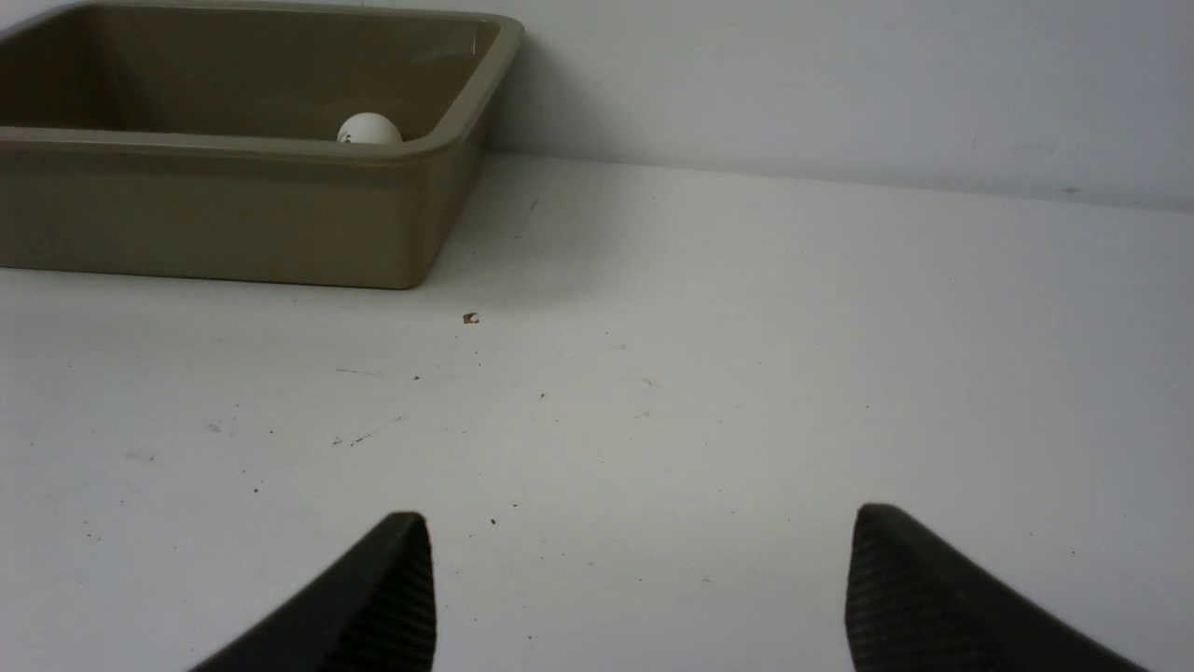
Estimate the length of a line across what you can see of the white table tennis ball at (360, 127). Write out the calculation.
Physical size ~ 3.4 cm
Opposite edges: (340, 127), (395, 127)
Apparent size = 395 - 340 = 55 px
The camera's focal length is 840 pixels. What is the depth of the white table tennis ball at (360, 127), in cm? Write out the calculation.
Distance from the camera = focal length * physical size / apparent size = 840 * 3.4 / 55 = 51.9 cm
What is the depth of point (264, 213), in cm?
41.1
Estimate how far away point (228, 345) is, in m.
0.408
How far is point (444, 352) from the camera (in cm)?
40.5
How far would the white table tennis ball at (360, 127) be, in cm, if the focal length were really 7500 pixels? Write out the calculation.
Distance from the camera = focal length * physical size / apparent size = 7500 * 3.4 / 55 = 463.6 cm
